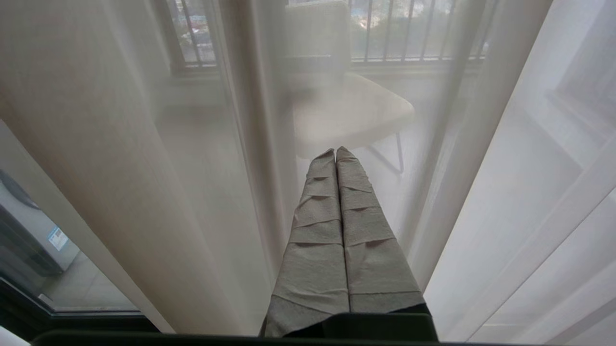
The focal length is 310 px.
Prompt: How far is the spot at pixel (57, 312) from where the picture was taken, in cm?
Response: 102.8 cm

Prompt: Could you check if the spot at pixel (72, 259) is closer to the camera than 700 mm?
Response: no

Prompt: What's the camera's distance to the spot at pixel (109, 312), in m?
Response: 1.035 m

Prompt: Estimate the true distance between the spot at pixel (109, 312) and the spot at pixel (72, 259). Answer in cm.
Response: 33.2 cm

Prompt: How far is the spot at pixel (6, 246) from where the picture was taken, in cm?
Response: 94.6 cm

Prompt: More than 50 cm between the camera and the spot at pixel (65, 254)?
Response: yes

